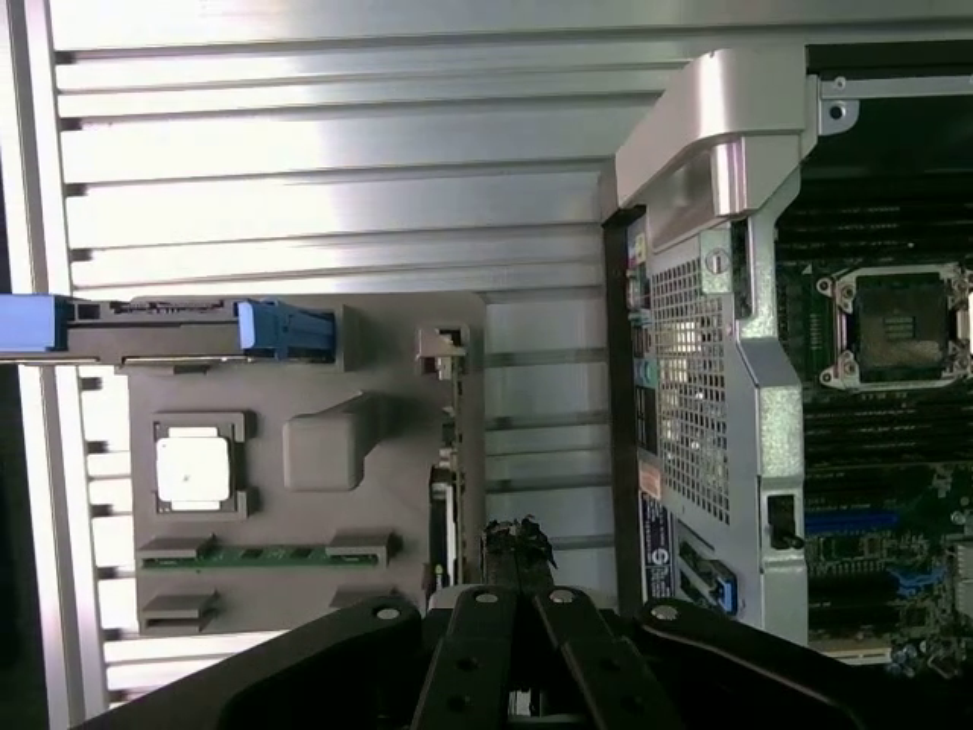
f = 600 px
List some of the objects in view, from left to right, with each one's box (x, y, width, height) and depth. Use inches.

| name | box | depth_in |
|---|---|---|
| green RAM module | [141, 544, 239, 26] | 13.8 |
| silver computer case | [602, 47, 216, 596] | 8.7 |
| green computer motherboard | [777, 182, 196, 495] | 14.2 |

